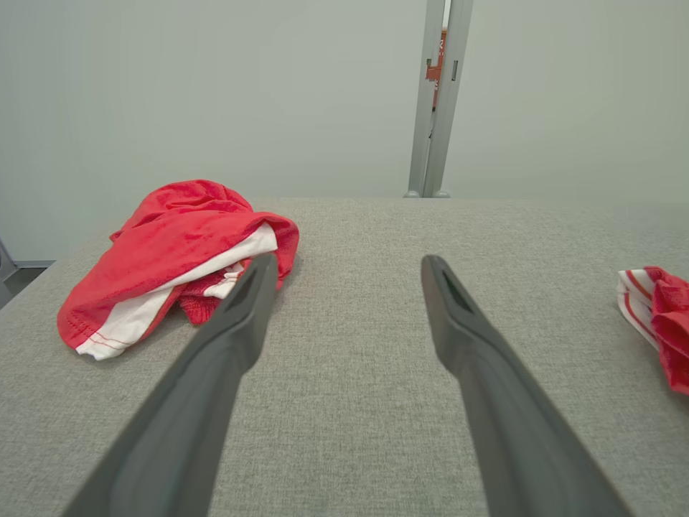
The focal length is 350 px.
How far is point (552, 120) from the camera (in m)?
0.698
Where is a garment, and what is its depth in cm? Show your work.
Location: (192, 235)
Endpoints: (58, 311), (273, 214)
Apparent size = sqrt((273 - 58)**2 + (311 - 214)**2) = 236 px
Real size ~ 16.9 cm
Distance from the camera = focal length * real size / apparent size = 350 * 16.9 / 236 = 25.1 cm
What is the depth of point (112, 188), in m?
0.749
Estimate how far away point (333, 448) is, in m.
0.185
